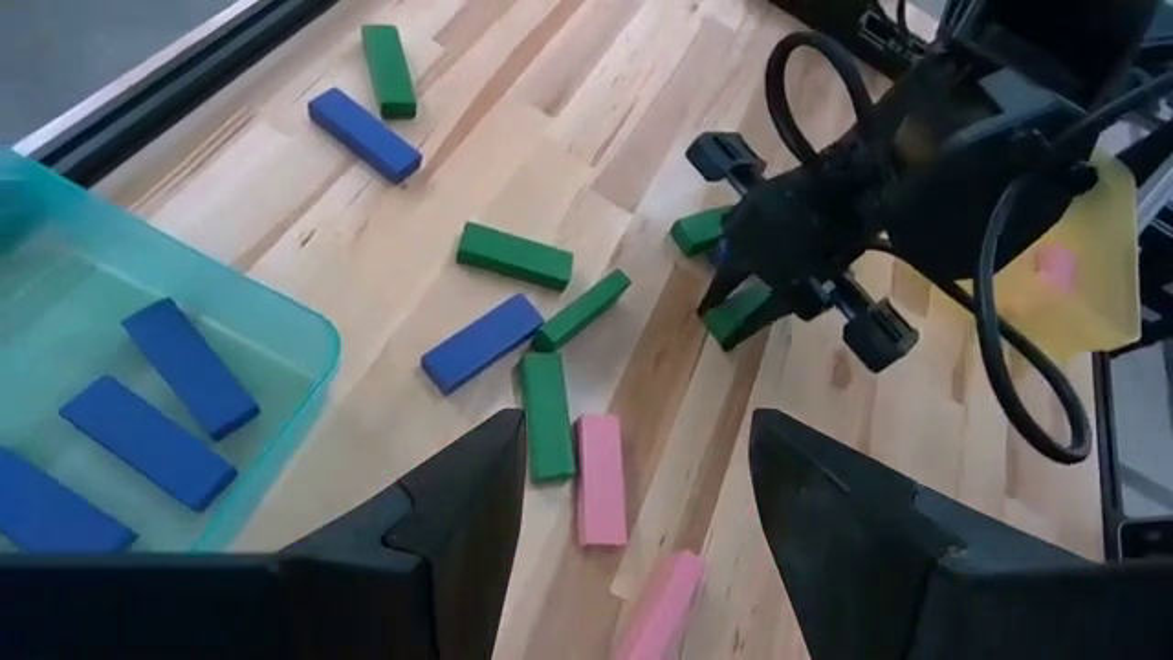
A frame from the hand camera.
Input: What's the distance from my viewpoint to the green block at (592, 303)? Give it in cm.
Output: About 37.8 cm
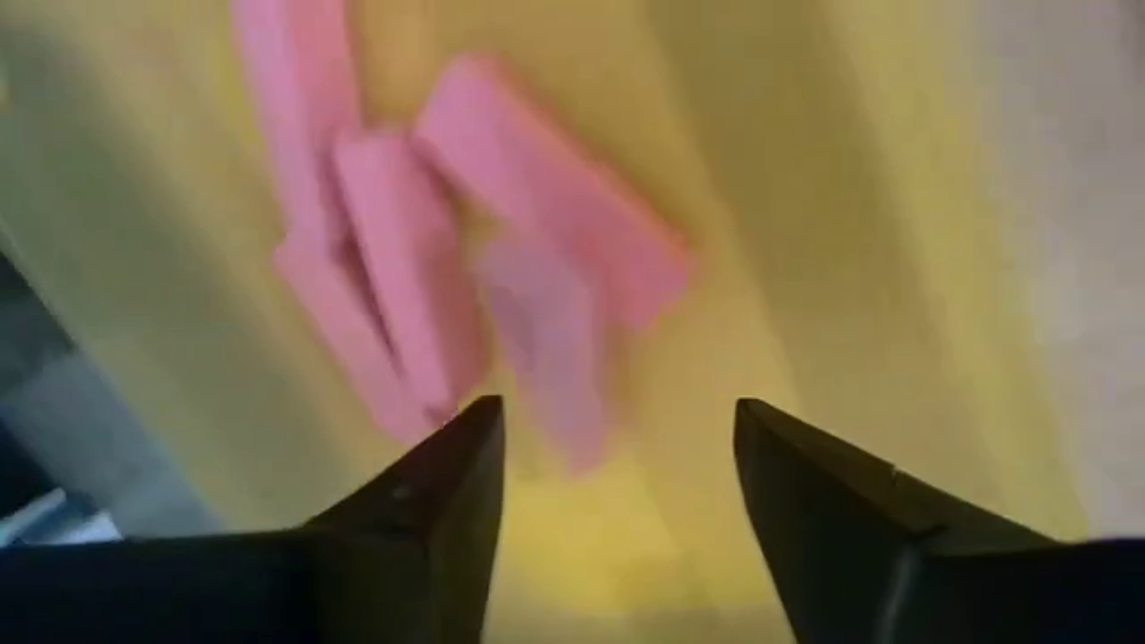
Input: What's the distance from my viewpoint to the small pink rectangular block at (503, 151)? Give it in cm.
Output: About 13.6 cm
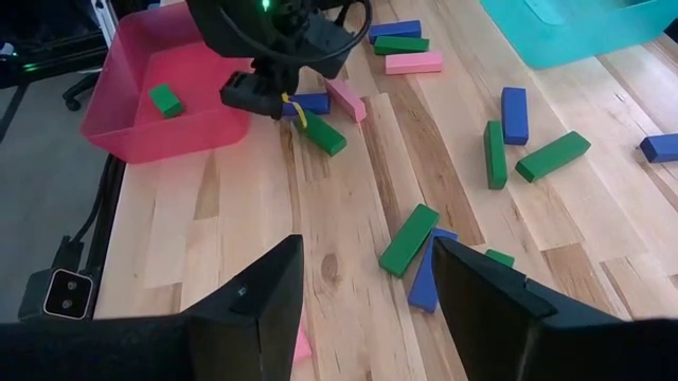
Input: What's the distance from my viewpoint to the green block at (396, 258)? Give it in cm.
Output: About 32.2 cm
